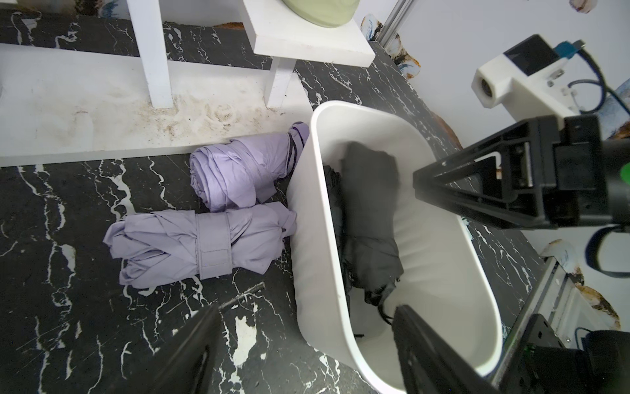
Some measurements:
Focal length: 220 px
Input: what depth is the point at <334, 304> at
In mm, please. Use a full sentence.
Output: The depth of the point at <334, 304> is 161 millimeters.
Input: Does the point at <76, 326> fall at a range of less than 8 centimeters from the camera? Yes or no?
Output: No.
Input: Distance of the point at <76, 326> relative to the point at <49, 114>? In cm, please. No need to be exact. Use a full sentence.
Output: The actual distance between the point at <49, 114> and the point at <76, 326> is close to 21 centimeters.
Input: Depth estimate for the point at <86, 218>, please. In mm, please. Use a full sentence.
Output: Along the camera's viewing axis, the point at <86, 218> is 224 millimeters out.
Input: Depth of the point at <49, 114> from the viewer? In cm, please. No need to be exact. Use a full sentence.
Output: From where the picture was taken, the point at <49, 114> is about 24 centimeters away.
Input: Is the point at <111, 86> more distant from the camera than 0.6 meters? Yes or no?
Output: No.
